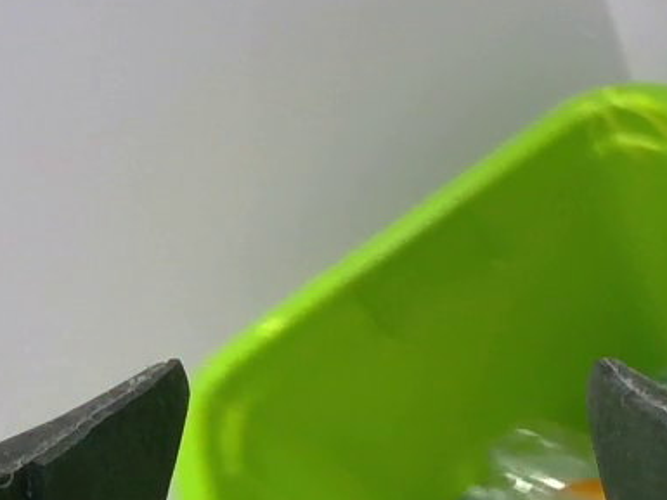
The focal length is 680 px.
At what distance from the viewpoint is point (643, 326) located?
423 millimetres

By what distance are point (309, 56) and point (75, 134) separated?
0.128 metres

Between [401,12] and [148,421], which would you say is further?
[401,12]

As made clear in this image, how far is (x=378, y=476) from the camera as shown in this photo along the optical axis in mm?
391

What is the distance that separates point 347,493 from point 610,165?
0.775ft

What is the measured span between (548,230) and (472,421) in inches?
4.96

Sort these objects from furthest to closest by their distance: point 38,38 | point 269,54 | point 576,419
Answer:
1. point 576,419
2. point 269,54
3. point 38,38

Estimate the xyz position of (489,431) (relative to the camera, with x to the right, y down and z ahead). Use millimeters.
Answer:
(98, 114, 414)

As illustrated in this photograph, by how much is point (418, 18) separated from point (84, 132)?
0.187m

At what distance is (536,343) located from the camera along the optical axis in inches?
15.80

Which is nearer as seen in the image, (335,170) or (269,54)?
(269,54)

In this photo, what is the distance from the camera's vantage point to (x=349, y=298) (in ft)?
1.147

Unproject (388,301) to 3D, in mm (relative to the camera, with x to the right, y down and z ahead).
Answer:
(30, 28, 358)

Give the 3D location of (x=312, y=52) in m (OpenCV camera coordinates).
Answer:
(-0.010, -0.106, 0.375)

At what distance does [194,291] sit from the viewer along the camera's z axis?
1.402 ft

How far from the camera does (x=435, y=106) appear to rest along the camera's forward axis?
1.325ft

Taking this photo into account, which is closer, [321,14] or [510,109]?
[321,14]

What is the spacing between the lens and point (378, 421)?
0.382m

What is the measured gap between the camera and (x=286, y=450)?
0.356 m

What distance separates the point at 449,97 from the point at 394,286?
0.411ft

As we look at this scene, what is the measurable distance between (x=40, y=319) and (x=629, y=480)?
37.4cm

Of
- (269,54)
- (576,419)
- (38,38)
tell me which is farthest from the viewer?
(576,419)

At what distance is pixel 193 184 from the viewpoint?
15.56 inches
